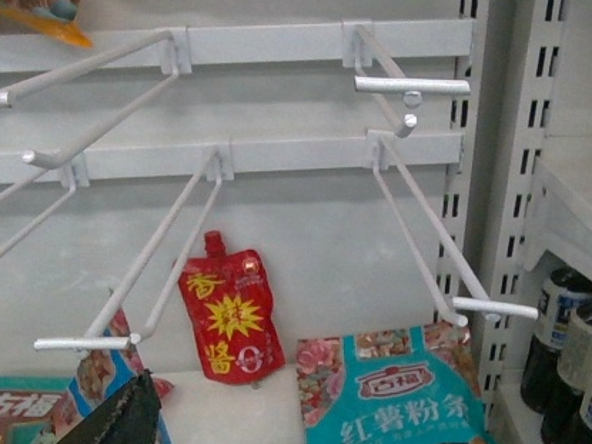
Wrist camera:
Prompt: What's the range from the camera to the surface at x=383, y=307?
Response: About 650 mm from the camera.

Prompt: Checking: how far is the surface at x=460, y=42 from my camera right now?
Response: The depth is 499 mm.

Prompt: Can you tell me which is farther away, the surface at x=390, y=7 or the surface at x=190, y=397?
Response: My answer is the surface at x=190, y=397.

